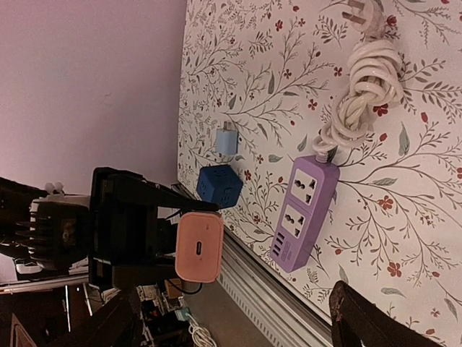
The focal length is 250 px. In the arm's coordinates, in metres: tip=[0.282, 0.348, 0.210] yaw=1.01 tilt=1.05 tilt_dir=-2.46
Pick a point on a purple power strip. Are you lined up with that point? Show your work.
Purple power strip: pixel (313, 180)
Where the gripper would land, going straight down: (410, 207)
Offset right in the image ≈ -0.105 m
Offset up in the image ≈ 0.017 m
Image right, in the arm's axes = (cos(yaw), sin(yaw)) = (cos(1.01), sin(1.01)) = (0.532, 0.847)
Image up, in the arm's axes = (-sin(yaw), cos(yaw)) = (-0.847, 0.532)
Move = offset right × image right + offset up × image up = -0.105 × (0.532, 0.847) + 0.017 × (-0.847, 0.532) = (-0.070, -0.080) m
New position = tip + move = (0.282, 0.348) + (-0.070, -0.080) = (0.212, 0.268) m
Distance to move = √((-0.070)² + (-0.080)²) = 0.106 m
Lined up (within 0.02 m)? 0.106 ≥ 0.02, so no
